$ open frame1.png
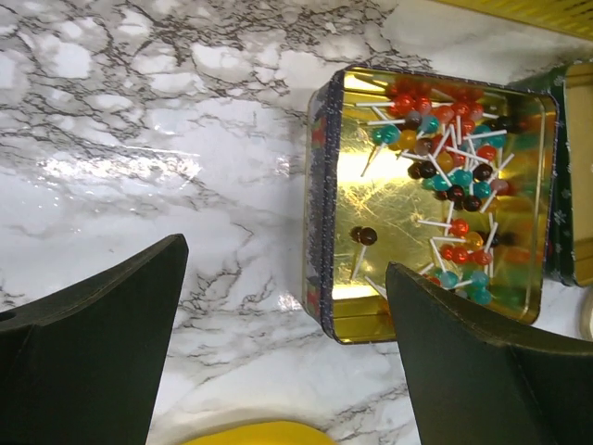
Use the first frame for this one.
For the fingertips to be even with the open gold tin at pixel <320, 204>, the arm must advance 0.080 m.
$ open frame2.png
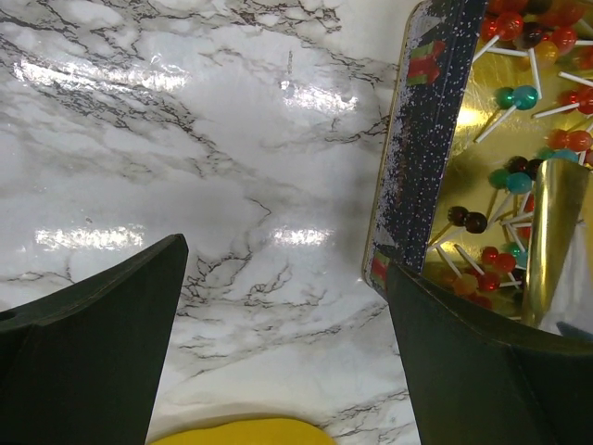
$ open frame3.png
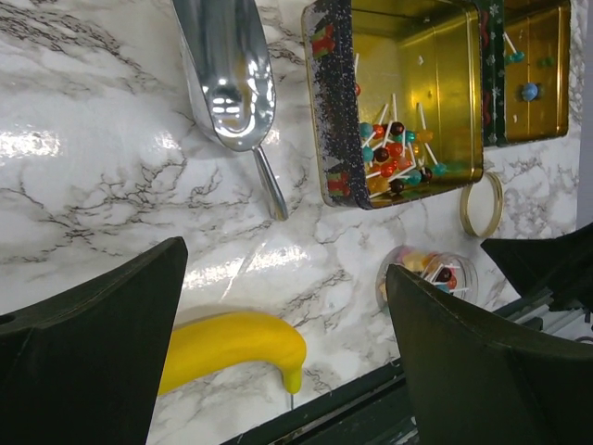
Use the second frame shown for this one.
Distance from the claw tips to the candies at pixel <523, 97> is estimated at 0.177 m.
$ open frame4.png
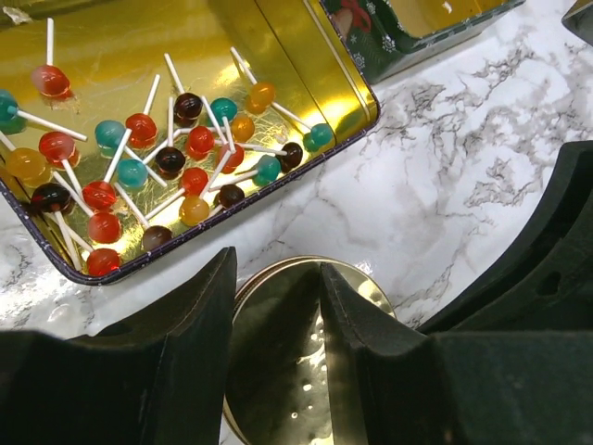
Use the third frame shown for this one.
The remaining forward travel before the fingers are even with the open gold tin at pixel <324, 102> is 0.183 m.
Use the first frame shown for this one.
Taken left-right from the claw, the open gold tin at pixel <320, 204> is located 0.020 m to the right.
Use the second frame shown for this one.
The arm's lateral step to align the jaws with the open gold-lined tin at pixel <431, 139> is 0.068 m to the right.
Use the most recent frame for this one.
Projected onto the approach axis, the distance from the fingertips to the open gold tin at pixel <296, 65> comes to 0.144 m.
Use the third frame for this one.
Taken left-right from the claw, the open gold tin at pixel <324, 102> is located 0.027 m to the right.
